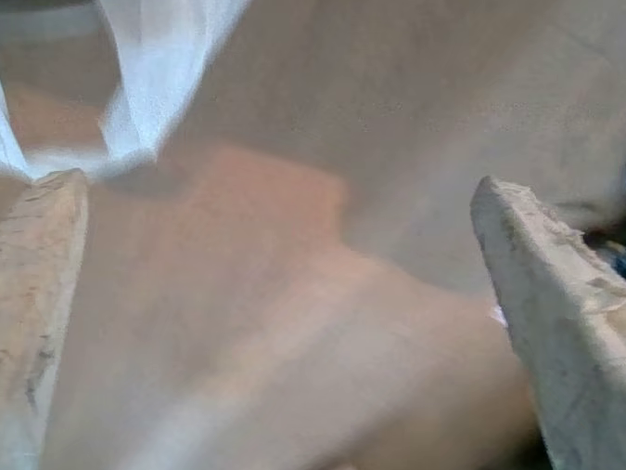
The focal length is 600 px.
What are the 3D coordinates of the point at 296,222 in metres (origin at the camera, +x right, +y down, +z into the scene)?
(-0.022, -0.015, 0.694)

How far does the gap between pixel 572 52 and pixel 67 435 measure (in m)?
0.79

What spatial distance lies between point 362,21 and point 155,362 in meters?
0.48

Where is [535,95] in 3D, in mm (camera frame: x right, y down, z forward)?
(257, -164, 735)

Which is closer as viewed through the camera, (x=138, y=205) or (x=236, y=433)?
(x=138, y=205)

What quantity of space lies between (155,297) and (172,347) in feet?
0.34

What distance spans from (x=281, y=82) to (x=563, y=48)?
346 mm

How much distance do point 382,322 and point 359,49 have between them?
1.540 feet

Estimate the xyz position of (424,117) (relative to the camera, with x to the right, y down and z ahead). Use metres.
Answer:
(0.120, -0.129, 0.678)

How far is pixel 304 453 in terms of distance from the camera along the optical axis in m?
1.13

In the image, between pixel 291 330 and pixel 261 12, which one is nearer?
pixel 261 12

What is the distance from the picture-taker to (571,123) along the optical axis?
2.628 feet

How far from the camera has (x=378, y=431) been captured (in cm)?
120.7

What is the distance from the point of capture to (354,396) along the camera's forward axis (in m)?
1.06

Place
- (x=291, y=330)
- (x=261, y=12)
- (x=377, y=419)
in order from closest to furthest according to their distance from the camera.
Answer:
(x=261, y=12) < (x=291, y=330) < (x=377, y=419)

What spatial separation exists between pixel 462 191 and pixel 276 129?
1.007ft

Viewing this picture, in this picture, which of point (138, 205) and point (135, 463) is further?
point (135, 463)

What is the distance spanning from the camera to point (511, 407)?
1410mm

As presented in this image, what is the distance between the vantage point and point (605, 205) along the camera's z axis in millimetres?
971

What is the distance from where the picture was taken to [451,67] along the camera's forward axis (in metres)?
0.65

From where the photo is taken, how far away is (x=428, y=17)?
0.59 meters

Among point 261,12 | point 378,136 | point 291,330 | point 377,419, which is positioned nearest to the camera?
point 261,12

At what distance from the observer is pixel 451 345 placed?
1.08 metres
